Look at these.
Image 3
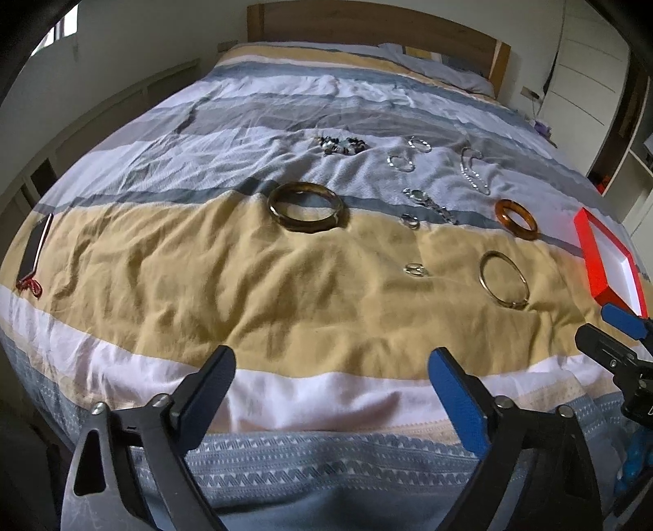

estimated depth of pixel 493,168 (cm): 37
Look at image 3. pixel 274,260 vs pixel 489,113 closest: pixel 274,260
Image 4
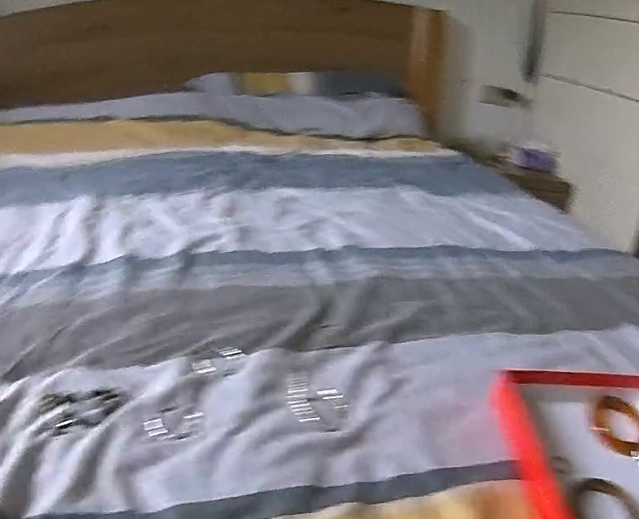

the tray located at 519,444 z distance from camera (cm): 41
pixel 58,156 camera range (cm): 126
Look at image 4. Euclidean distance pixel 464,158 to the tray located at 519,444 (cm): 124
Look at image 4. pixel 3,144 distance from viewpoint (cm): 127
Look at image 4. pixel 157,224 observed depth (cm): 84
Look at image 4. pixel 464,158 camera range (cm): 153
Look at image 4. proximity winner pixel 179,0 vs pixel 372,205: pixel 372,205
